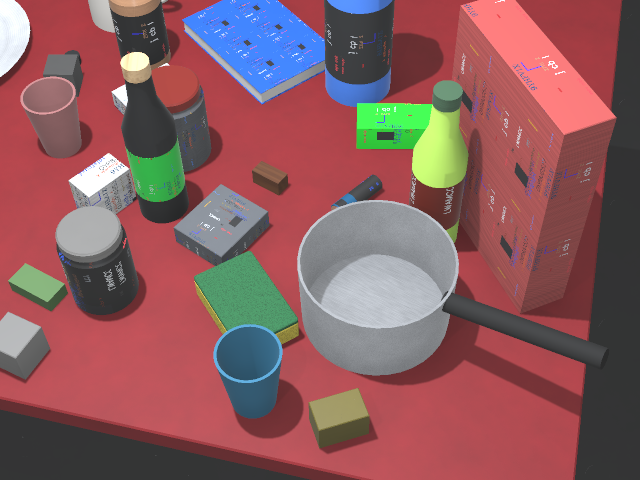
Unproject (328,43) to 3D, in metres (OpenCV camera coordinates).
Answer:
(0.011, -0.251, 1.288)

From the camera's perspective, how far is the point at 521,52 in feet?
3.208

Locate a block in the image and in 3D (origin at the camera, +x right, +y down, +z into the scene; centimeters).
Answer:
[339,417], at (2.0, 17.8, 101.0)

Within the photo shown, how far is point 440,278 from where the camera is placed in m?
1.136

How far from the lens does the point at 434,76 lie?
4.520 ft

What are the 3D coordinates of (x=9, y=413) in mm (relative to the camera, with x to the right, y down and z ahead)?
(-624, 349, 2027)

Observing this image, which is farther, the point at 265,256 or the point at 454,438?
the point at 265,256

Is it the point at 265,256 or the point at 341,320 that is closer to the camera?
the point at 341,320

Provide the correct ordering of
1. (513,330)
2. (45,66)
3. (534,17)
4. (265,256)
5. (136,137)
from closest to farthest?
(513,330)
(136,137)
(265,256)
(45,66)
(534,17)

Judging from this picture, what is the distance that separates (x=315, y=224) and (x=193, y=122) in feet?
0.742

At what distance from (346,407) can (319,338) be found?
0.092 m

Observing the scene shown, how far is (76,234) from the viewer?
106.8 cm

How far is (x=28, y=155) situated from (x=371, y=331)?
54.9cm

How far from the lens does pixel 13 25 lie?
1439 mm

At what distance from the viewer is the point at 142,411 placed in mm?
1062

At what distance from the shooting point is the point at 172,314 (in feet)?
3.734

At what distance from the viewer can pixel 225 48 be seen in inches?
54.68

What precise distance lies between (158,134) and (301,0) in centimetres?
46.5
